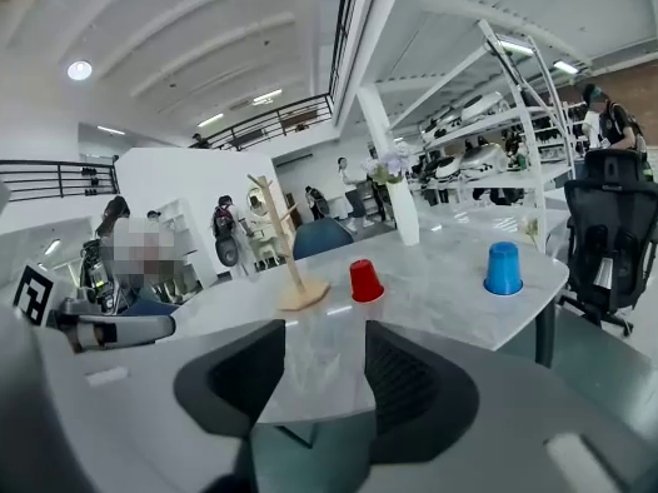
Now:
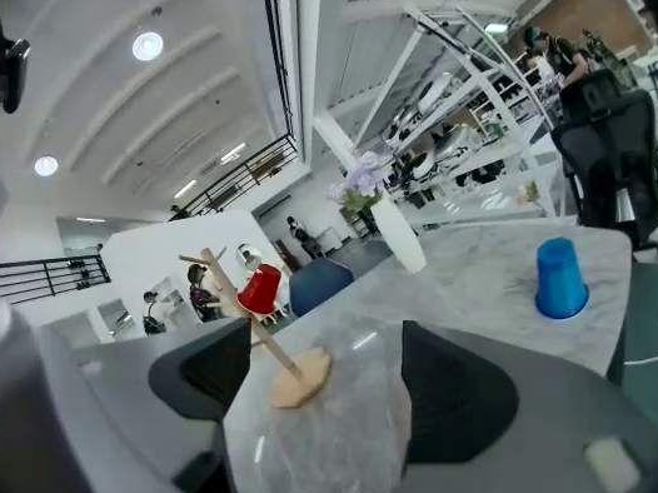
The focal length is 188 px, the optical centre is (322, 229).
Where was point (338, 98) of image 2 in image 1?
[389, 75]
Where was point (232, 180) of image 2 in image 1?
[259, 124]
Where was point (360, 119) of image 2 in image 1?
[404, 102]
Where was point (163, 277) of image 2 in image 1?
[172, 199]
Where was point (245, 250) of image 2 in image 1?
[253, 195]
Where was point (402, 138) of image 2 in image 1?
[436, 135]
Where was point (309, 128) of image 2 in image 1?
[352, 95]
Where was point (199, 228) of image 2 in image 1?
[216, 161]
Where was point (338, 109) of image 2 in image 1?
[385, 85]
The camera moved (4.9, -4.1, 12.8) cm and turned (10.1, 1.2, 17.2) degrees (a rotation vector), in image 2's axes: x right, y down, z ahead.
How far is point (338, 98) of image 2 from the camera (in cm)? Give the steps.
Same point in image 1: (389, 75)
Lens distortion: too large to triangulate
Estimated depth ≈ 294.4 cm
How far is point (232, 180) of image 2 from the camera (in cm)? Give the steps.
Same point in image 1: (259, 124)
Lens distortion: too large to triangulate
Estimated depth ≈ 511.7 cm
